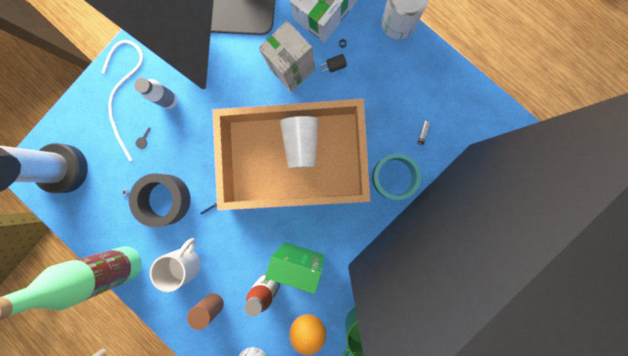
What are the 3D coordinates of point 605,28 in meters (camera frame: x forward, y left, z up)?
(1.512, -1.275, 0.653)

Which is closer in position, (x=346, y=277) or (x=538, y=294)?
(x=538, y=294)

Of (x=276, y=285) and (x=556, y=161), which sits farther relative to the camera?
(x=276, y=285)

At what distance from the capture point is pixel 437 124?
0.736 meters

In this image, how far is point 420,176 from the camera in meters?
0.688

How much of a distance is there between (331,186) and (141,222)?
404 millimetres

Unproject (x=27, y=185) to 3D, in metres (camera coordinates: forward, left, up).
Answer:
(0.786, 0.653, -0.018)

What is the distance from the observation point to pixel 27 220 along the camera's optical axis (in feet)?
4.825

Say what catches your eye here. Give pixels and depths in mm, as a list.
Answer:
- battery (423, 133): 723 mm
- cylinder (205, 311): 667 mm
- bottle (74, 282): 573 mm
- cup (300, 141): 675 mm

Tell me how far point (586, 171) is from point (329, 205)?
503mm

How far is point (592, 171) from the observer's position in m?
0.275

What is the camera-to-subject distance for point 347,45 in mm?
753

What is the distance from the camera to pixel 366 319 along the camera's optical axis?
16.04 inches

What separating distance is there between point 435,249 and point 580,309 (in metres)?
0.186

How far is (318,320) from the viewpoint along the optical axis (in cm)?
69.9

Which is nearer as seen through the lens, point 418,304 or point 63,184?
point 418,304

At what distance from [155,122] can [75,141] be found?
18.9 cm

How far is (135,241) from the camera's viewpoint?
767 millimetres
